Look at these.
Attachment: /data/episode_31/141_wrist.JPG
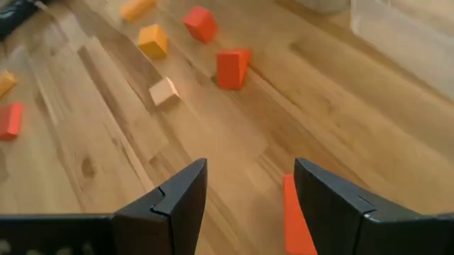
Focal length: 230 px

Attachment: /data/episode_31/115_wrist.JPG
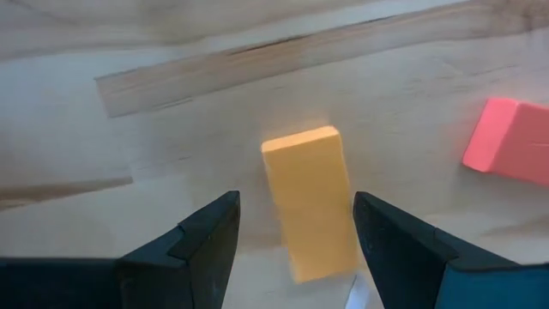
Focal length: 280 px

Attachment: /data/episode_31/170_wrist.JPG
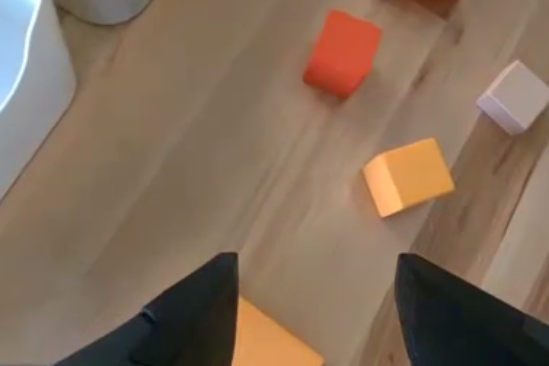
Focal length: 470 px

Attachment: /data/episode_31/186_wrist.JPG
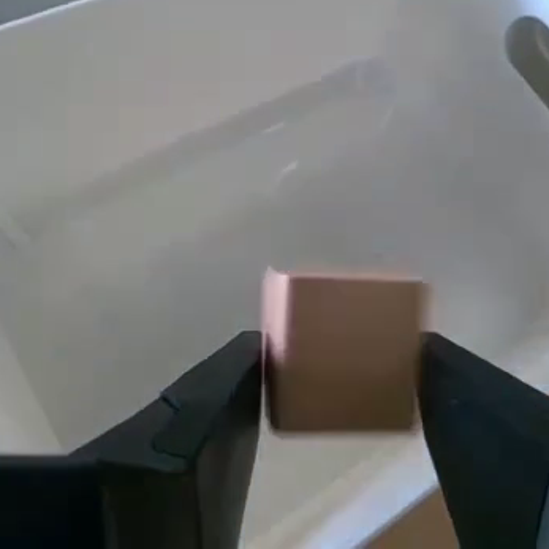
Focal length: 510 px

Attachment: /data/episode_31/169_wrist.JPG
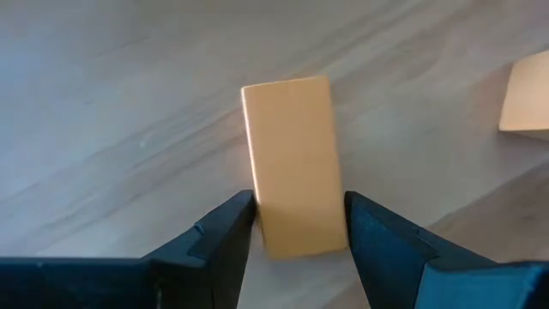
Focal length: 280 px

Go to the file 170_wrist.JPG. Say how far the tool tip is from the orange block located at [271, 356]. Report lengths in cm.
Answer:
12.5
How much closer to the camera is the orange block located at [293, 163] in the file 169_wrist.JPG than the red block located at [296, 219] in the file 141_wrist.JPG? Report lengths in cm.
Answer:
10.5
